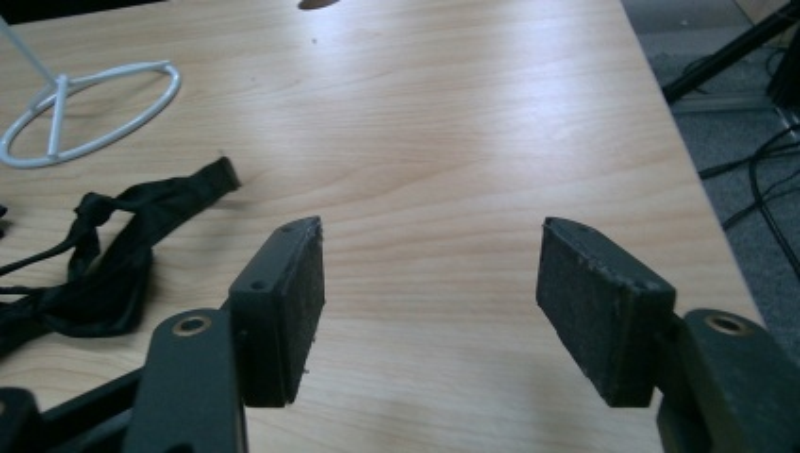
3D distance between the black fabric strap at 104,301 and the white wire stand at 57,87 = 22 cm
